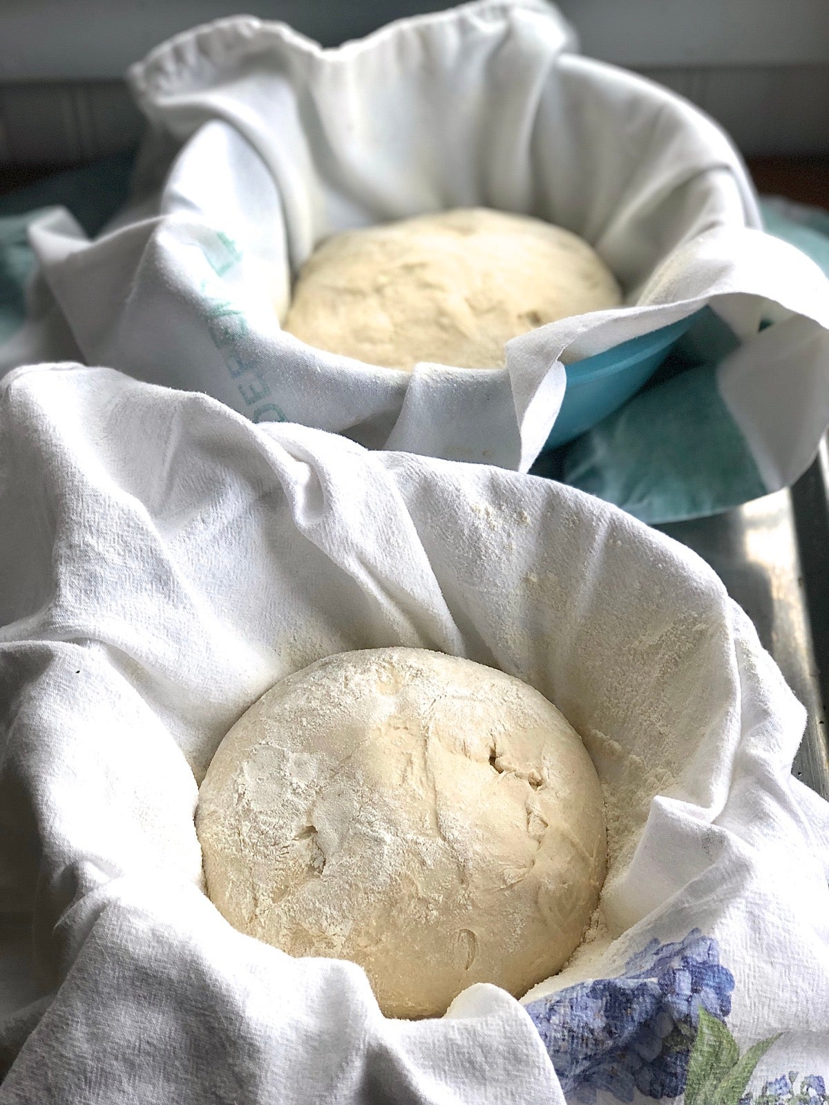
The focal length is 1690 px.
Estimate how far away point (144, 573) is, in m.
0.752
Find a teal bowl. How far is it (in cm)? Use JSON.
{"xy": [611, 380], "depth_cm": 88.6}
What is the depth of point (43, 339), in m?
1.009
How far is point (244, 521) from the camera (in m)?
0.783
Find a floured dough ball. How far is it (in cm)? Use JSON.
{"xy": [408, 824], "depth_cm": 72.5}
